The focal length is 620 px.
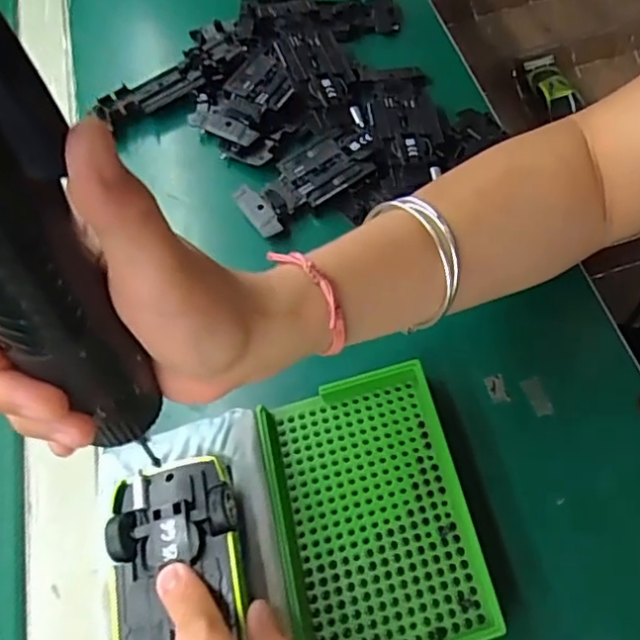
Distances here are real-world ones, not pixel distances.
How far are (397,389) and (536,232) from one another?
0.114 metres

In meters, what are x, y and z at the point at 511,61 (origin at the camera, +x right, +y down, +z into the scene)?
(0.243, -0.327, 0.751)

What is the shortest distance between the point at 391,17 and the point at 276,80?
0.121 m

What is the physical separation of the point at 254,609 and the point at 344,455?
3.43 inches

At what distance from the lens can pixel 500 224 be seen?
0.296 meters

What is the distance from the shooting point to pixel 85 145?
15.9cm

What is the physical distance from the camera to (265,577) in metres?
0.296

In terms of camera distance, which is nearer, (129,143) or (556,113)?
(129,143)

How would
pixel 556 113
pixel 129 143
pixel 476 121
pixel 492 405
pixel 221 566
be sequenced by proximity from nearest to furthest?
pixel 221 566, pixel 492 405, pixel 476 121, pixel 129 143, pixel 556 113

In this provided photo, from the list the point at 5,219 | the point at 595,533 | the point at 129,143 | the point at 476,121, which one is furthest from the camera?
the point at 129,143

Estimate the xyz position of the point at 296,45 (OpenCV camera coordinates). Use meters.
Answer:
(-0.016, -0.207, 0.472)

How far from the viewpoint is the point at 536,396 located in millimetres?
334

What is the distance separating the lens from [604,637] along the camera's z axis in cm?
29.1

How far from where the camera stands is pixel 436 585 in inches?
11.52

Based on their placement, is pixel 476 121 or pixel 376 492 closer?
pixel 376 492

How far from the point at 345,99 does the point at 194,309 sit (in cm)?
30.1

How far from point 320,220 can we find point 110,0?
0.390 metres

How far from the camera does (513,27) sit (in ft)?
2.792

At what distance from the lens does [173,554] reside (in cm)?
28.7

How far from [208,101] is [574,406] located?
346 mm

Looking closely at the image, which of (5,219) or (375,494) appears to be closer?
(5,219)

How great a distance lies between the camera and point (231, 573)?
0.280m

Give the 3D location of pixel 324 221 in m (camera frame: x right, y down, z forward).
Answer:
(0.005, -0.066, 0.418)
